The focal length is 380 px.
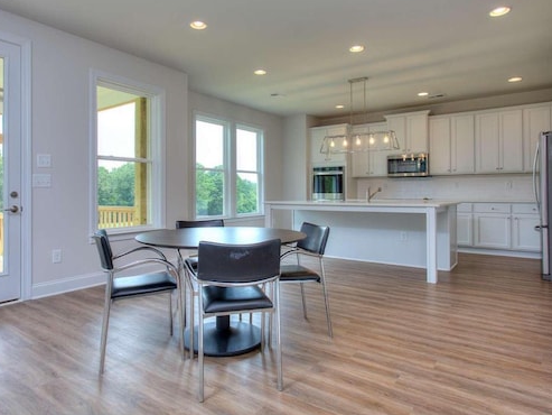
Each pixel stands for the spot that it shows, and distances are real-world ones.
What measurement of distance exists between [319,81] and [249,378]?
4380 mm

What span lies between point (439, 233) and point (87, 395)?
4203mm

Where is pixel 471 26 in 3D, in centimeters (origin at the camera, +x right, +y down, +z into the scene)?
(190, -176, 361)

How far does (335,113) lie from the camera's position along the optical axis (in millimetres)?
7743

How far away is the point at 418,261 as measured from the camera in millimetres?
4976

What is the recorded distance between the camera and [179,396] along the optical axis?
194 cm

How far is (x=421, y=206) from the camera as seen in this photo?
4.33 m

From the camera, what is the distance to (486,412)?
1808mm

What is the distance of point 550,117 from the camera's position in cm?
561

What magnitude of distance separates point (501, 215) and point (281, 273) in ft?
15.2

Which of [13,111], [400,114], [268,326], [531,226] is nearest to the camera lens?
[268,326]

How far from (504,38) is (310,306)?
11.2 ft

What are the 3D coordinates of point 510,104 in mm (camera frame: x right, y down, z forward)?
(3835, -1688, 6159)

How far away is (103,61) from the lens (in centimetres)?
409

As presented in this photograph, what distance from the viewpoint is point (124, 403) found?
1878mm

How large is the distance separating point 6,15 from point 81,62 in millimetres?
727

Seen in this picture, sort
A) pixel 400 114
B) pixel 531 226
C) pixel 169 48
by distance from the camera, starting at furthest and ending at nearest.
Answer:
pixel 400 114, pixel 531 226, pixel 169 48

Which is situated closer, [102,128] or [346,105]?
[102,128]

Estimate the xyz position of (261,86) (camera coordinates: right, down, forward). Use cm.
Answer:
(-22, -186, 571)

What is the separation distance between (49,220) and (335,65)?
146 inches

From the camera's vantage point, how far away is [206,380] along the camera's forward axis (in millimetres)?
2104

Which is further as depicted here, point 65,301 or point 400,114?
point 400,114

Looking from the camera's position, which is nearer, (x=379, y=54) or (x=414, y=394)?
(x=414, y=394)
